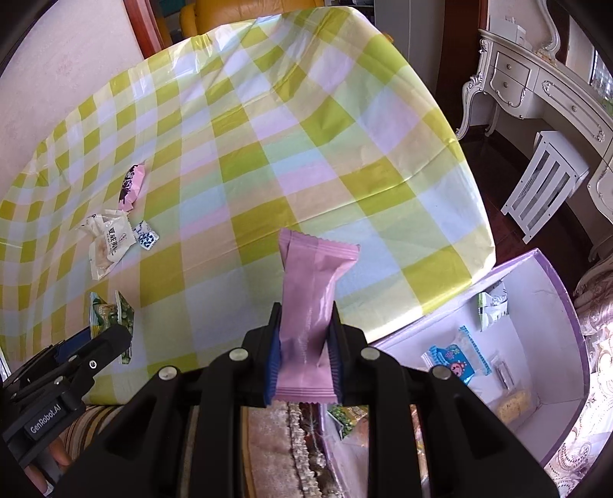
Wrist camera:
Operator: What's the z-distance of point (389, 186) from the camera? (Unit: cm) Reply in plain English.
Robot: That's 21.2 centimeters.
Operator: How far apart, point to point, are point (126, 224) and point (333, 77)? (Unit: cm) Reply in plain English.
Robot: The distance is about 30.8 centimeters.
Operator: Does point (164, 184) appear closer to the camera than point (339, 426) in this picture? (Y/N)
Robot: N.
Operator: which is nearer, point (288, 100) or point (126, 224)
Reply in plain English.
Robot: The closer one is point (126, 224).
